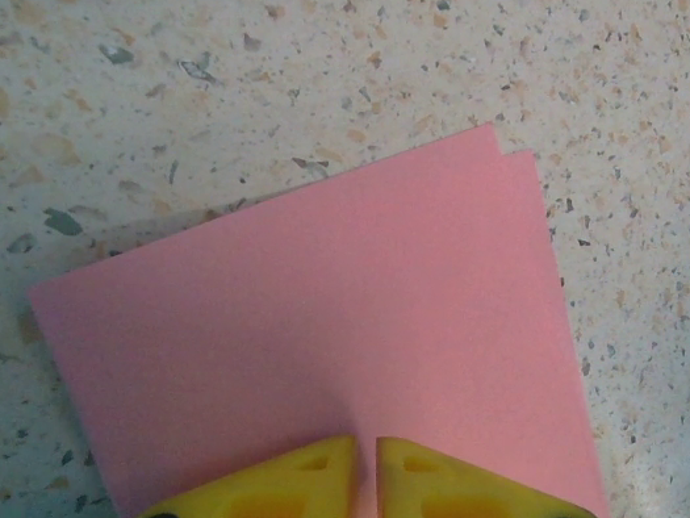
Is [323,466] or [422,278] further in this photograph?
[422,278]

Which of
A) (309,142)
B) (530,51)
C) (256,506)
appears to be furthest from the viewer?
(530,51)

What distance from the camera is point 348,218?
0.309 feet

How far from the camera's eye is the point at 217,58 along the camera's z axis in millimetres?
85

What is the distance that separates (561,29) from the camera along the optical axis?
120 mm

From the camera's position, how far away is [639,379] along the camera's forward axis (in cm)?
13.1

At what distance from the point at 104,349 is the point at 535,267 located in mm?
89

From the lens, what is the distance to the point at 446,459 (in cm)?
7.9

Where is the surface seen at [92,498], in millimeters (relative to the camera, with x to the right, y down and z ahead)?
(-38, 36, 75)

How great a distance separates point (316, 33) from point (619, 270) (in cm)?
9.4

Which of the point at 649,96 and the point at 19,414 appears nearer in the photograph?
the point at 19,414

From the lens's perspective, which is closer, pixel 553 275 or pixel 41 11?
pixel 41 11

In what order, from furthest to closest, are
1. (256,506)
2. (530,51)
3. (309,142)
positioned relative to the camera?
(530,51) > (309,142) > (256,506)

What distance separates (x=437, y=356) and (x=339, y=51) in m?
0.061

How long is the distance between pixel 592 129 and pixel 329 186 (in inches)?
2.87

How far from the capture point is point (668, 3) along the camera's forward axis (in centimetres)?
13.8

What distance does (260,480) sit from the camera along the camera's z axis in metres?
0.073

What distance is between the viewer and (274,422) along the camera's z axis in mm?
87

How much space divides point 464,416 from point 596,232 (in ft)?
0.188

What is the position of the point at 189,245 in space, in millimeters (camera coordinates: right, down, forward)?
(-24, -2, 82)

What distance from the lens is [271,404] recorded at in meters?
0.087

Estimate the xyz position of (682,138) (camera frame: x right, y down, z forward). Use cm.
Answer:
(9.4, -3.4, 14.1)

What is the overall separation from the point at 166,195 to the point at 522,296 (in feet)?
0.252
